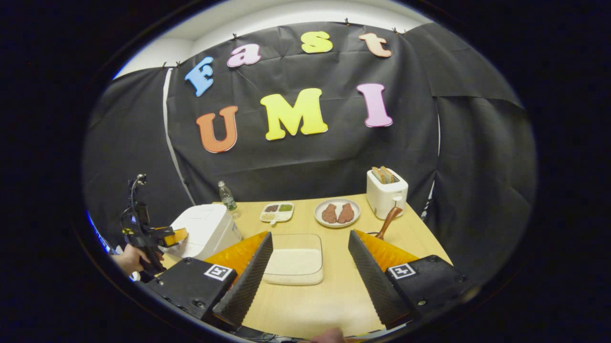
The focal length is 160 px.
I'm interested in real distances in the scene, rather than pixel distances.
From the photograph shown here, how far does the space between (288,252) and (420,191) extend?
3.156 feet

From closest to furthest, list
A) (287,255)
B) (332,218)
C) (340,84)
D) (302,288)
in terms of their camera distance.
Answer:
(302,288) < (287,255) < (332,218) < (340,84)

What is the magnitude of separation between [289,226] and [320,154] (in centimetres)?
48.1

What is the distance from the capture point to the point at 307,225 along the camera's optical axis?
62.4 cm

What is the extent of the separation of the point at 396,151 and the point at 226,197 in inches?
38.91

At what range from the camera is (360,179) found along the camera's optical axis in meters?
0.89

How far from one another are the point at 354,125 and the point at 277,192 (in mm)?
654

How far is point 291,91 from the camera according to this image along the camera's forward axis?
29.89 inches

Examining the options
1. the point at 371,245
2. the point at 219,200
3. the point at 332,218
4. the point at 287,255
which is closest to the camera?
the point at 371,245

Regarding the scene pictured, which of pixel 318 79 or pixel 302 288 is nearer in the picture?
pixel 302 288

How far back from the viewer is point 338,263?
0.40 metres

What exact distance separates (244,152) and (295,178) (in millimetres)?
363

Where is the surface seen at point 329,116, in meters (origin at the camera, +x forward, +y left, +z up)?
(0.800, -0.125, 0.372)

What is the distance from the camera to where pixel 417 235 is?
416 mm

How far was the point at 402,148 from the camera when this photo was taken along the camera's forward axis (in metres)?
0.79

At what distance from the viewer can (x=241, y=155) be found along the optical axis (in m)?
0.86

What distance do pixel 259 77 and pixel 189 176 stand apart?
0.92 meters

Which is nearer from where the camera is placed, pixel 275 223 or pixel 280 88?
pixel 275 223

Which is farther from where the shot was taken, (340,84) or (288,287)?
(340,84)

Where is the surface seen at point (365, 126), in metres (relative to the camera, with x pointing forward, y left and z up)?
(0.787, -0.329, 0.308)

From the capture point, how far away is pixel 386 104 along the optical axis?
72.4 centimetres

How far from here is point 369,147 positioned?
0.82 m

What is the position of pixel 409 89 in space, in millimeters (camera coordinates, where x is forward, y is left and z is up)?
(658, -647, 613)
